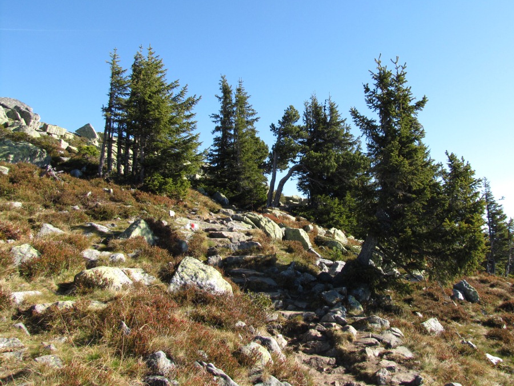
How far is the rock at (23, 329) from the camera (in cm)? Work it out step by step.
Edge pixels: (13, 324), (30, 335)
Actual size ≈ 38.8 cm
Size in the image = √((30 - 13)² + (335 - 324)²) = 20 px
Focal length ≈ 300 px
Depth = focal length × actual size / size in the image = 300 × 38.8 / 20 = 582.0 cm
